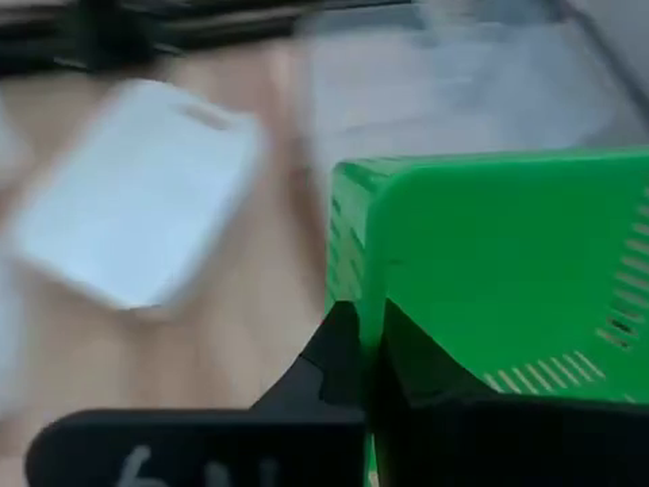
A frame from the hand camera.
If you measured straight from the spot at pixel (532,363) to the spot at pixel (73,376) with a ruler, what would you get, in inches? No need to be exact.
15 in
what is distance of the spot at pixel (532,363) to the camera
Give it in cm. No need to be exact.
18 cm
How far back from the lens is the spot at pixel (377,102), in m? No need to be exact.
0.42 m
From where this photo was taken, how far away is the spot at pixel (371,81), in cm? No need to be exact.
41 cm
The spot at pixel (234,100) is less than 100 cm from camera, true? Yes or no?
yes
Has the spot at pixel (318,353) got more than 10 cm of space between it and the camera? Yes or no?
no
